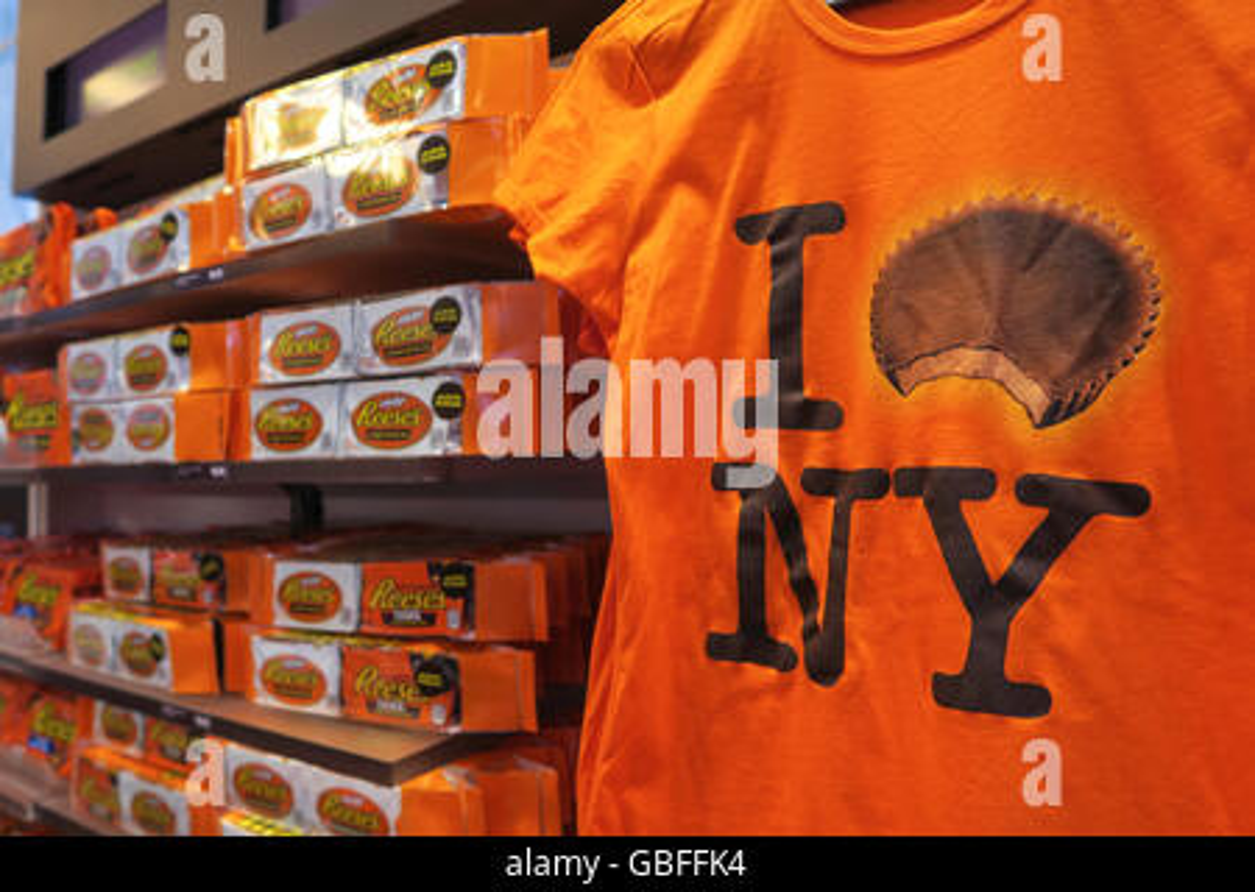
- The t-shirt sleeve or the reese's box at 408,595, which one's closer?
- the t-shirt sleeve
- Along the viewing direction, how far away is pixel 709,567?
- approximately 495 mm
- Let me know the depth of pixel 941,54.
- approximately 454 mm
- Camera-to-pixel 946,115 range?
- approximately 451 mm
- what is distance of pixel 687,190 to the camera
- approximately 501 mm
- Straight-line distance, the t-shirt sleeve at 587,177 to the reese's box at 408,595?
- approximately 355 mm
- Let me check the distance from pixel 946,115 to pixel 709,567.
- approximately 270 mm
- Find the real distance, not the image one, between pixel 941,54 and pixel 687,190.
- approximately 148 mm
